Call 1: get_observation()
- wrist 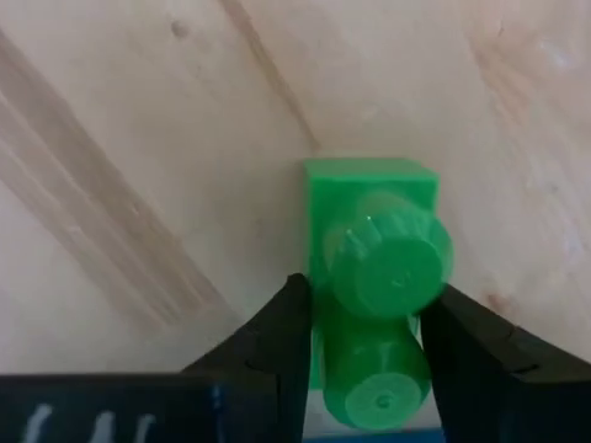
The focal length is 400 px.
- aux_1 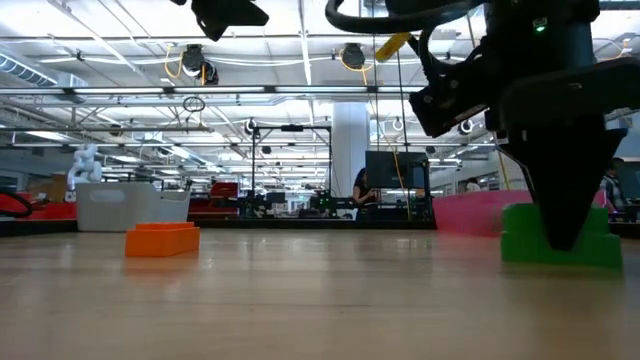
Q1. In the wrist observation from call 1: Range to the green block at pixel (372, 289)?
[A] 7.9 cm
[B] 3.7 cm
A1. A

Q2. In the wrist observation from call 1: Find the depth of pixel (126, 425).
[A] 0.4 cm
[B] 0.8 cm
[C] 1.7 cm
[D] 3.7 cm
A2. D

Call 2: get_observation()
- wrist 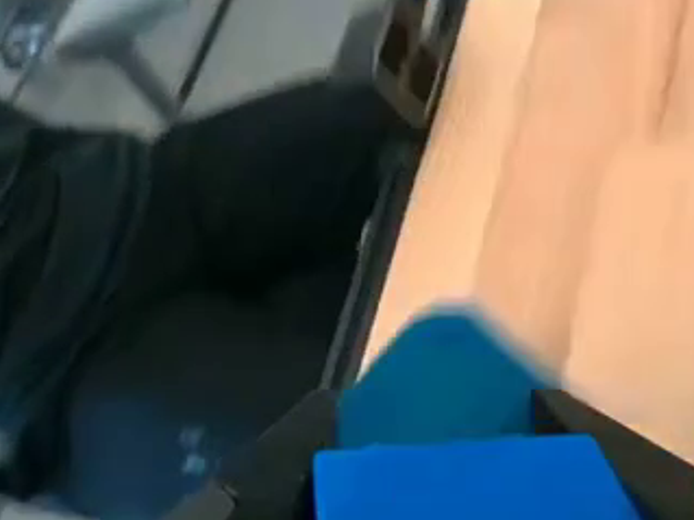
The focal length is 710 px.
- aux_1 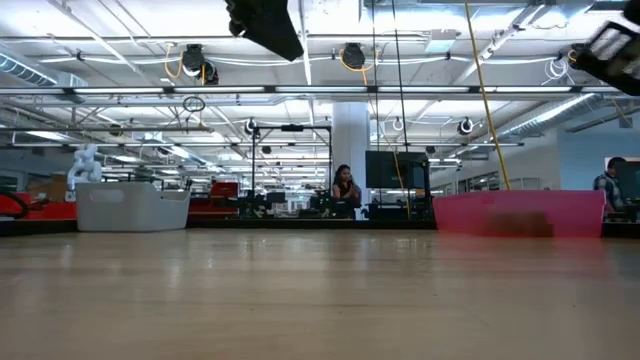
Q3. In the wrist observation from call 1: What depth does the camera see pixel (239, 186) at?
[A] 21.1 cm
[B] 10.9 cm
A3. B

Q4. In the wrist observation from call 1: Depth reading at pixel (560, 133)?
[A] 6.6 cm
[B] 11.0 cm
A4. B

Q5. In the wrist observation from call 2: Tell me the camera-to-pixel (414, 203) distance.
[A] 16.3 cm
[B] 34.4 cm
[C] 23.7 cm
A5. B

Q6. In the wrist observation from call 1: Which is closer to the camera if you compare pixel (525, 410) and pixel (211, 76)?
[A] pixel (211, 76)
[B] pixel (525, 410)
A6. B

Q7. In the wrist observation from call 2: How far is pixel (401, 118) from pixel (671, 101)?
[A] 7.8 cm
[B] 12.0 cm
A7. B

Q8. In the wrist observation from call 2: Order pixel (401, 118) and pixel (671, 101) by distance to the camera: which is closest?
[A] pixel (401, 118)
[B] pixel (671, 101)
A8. B

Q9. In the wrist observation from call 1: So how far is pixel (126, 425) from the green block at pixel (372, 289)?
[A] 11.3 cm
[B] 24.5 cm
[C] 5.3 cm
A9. C

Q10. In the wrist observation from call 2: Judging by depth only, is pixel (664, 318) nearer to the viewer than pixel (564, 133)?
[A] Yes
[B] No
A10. A

